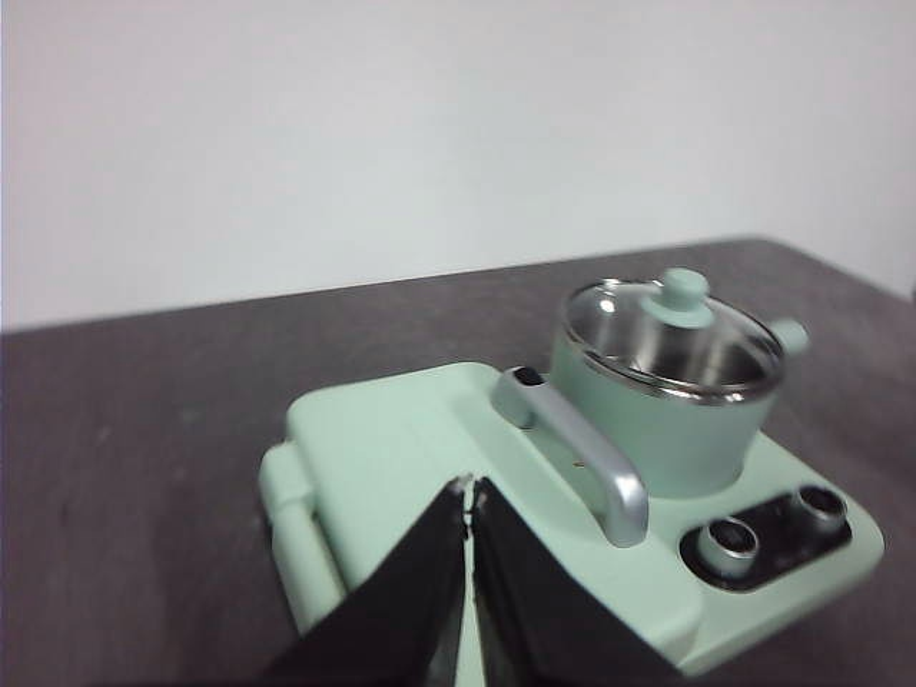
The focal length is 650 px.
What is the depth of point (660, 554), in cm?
35.6
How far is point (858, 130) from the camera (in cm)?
114.6
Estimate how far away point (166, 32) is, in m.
0.58
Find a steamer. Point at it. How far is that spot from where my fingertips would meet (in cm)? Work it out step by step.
Where the fingertips would meet: at (473, 500), depth ≈ 12.3 cm
Steamer: at (671, 405), depth ≈ 40.2 cm
Forward = object depth − fingertip depth = 40.2 − 12.3 = 27.9 cm
Right of the fingertips ≈ 12.4 cm
Down from the fingertips ≈ 0.8 cm
Total distance = √(forward² + right² + down²) = √(27.9² + 12.4² + 0.8²) = 30.5 cm
